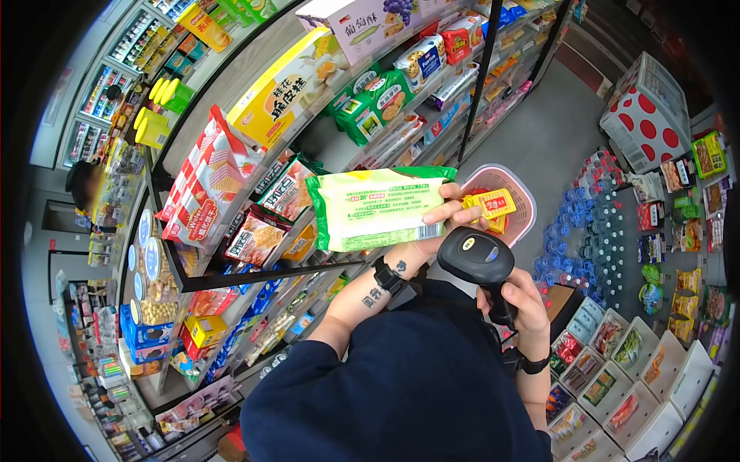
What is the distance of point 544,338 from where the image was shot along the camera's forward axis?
0.949 feet

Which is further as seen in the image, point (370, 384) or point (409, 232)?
point (409, 232)

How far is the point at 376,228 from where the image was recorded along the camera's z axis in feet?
0.988

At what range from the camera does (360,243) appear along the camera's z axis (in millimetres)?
303

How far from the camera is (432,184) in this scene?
292 millimetres

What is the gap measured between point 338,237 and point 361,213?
4.3 centimetres

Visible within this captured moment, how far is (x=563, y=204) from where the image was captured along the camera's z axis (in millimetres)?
1304

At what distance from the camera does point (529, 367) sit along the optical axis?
1.064 ft

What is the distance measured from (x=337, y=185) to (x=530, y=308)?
29.1 centimetres

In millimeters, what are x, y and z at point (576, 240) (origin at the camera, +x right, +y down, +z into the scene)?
(1476, -10, 1365)

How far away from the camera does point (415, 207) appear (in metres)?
0.300

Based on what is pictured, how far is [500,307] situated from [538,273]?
1.359 m

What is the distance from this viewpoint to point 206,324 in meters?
0.539

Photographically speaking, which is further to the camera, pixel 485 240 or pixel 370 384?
pixel 485 240

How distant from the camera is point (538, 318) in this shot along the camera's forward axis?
0.852ft

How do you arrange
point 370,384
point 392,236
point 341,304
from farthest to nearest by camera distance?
point 341,304
point 392,236
point 370,384

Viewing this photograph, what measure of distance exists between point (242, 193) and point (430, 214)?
13.43 inches

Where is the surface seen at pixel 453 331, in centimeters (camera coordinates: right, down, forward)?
(11.0, 14.0, 34.1)

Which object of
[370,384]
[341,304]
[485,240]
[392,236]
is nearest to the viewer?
[370,384]

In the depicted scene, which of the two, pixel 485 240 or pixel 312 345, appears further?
pixel 312 345

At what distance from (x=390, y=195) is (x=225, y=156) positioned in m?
0.287

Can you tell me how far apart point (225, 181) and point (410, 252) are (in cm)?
35.7

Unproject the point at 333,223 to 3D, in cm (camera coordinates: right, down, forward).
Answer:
(-6.2, -2.4, 29.4)
